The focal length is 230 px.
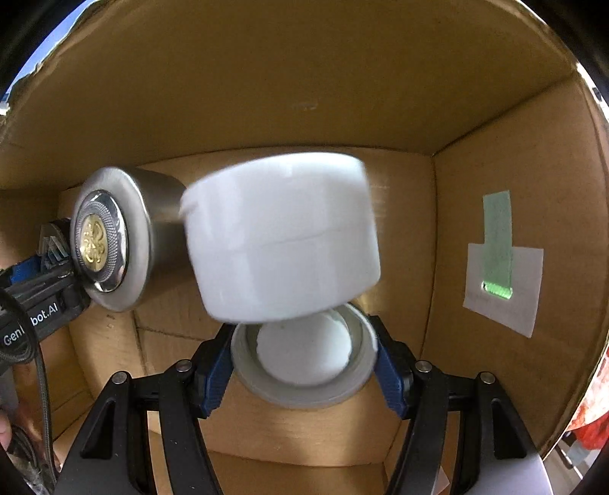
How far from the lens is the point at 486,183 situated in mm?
71

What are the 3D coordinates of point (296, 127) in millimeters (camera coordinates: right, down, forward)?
(-3, -61, 97)

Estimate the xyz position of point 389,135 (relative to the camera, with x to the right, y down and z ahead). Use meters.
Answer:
(0.043, -0.060, 0.098)

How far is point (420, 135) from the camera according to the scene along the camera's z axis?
0.091 metres

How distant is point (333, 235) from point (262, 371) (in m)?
0.076

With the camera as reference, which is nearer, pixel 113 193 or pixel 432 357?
pixel 113 193

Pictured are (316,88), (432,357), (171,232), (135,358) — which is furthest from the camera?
(135,358)

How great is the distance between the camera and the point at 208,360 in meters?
0.079

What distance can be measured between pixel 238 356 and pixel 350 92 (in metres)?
0.118

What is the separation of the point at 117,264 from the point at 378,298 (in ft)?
0.418

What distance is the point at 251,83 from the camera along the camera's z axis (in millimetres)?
62

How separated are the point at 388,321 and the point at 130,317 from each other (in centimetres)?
17.4

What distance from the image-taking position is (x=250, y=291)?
0.061 meters

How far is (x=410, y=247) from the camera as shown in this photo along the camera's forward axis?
115 millimetres

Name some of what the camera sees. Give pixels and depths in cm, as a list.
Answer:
- white round jar (304, 358): 10.0 cm

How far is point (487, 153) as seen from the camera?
0.066 meters

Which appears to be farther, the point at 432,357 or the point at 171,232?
the point at 432,357

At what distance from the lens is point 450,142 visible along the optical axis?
9.1 centimetres
